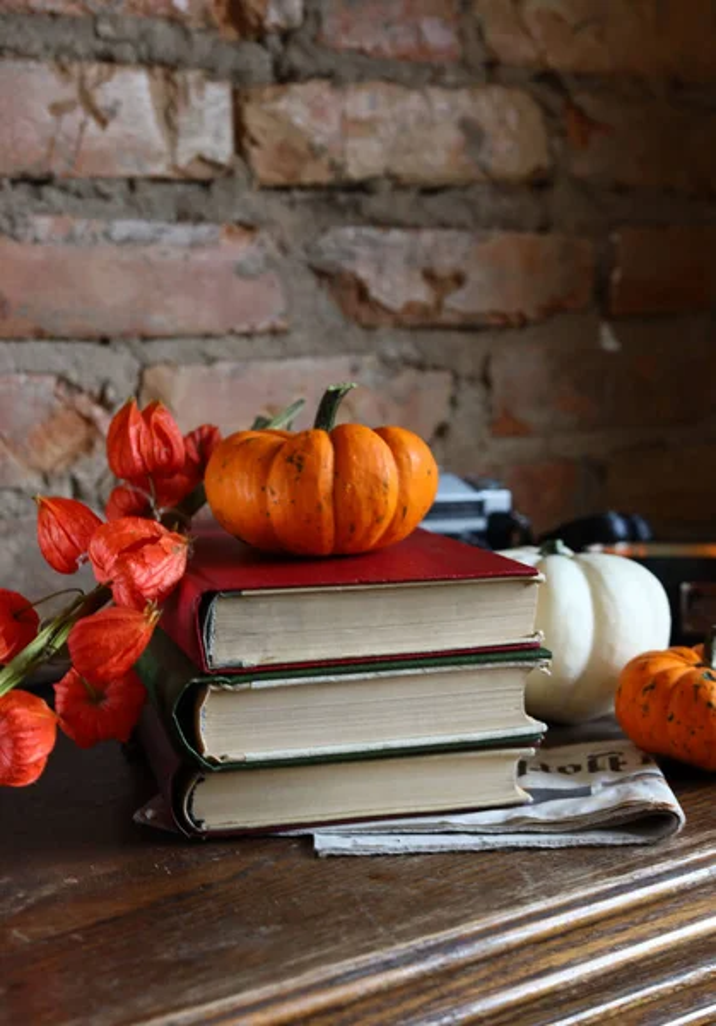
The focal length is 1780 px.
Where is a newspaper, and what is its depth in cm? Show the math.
Pixel: (551, 816)
Endpoints: (315, 850), (670, 789)
Apparent size = sqrt((670 - 315)^2 + (850 - 789)^2) = 360 px
Actual size: about 13.9 cm
Depth = focal length * actual size / apparent size = 1780 * 13.9 / 360 = 68.7 cm
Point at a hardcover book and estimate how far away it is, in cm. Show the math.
Pixel: (342, 707)
Endpoints: (158, 710), (523, 700)
Apparent size = sqrt((523 - 158)^2 + (710 - 700)^2) = 365 px
Actual size: about 14.1 cm
Depth = focal length * actual size / apparent size = 1780 * 14.1 / 365 = 68.8 cm
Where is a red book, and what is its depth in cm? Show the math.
Pixel: (346, 604)
Endpoints: (164, 611), (534, 597)
Apparent size = sqrt((534 - 164)^2 + (611 - 597)^2) = 370 px
Actual size: about 14.1 cm
Depth = focal length * actual size / apparent size = 1780 * 14.1 / 370 = 67.8 cm
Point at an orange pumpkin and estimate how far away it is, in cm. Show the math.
Pixel: (322, 484)
Endpoints: (205, 489), (436, 481)
Apparent size = sqrt((436 - 205)^2 + (489 - 481)^2) = 231 px
Actual size: about 9.1 cm
Depth = focal length * actual size / apparent size = 1780 * 9.1 / 231 = 70.1 cm
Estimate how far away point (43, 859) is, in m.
0.669
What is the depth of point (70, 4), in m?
0.925
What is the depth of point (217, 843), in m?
0.679
